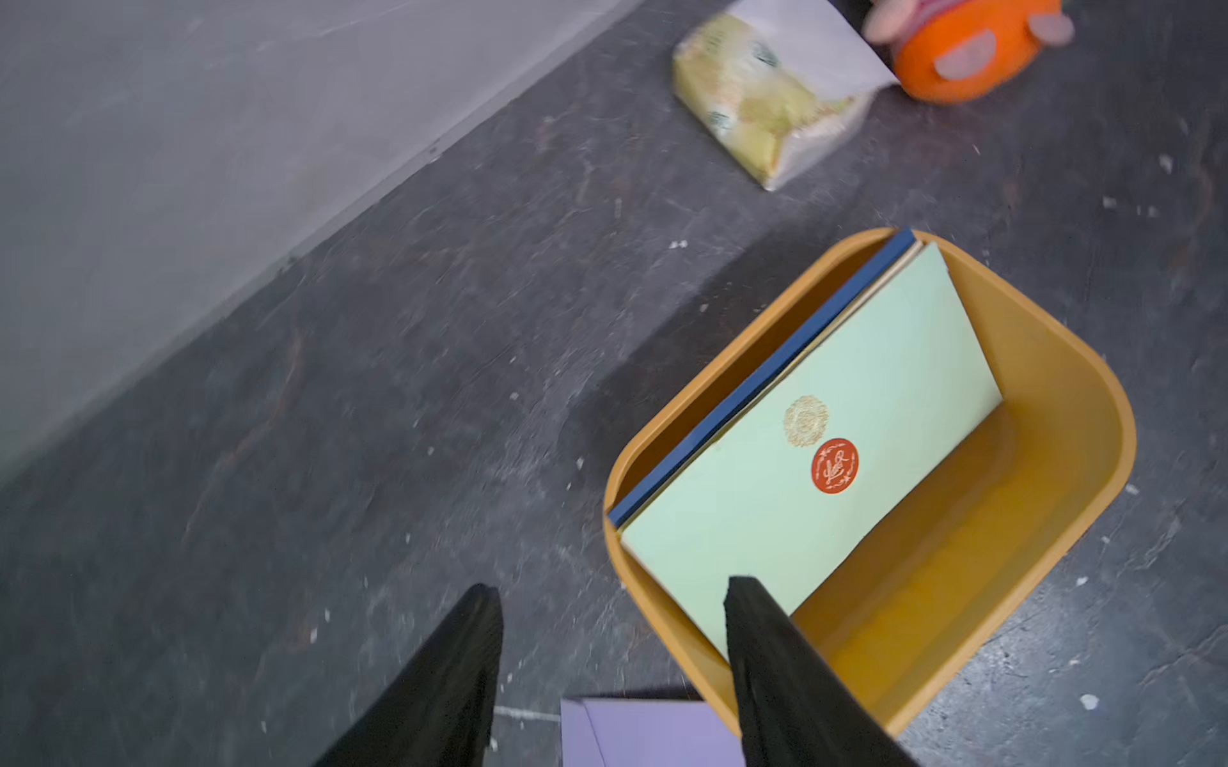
Would tapping the pale green envelope at pixel (897, 374) from the right move it closer to the middle of the image?
yes
If held right in front of the wrist camera, which would block less of the view, the pale green envelope at pixel (897, 374) or the red seal?
the red seal
If the robot grabbed at the view's centre and missed the storage box at pixel (923, 592), which way should the next attempt move, right or left?
right
Treating the picture as a map oriented with north at the top, which is further south: the red seal or the lilac paper envelope at pixel (616, 733)?
the lilac paper envelope
If held right in front of the wrist camera, which would block less of the view, the red seal or the pale green envelope at pixel (897, 374)?
the red seal
Suppose someone at the camera is told the red seal is rightward of the lilac paper envelope at pixel (616, 733). Were they told the truth?
yes
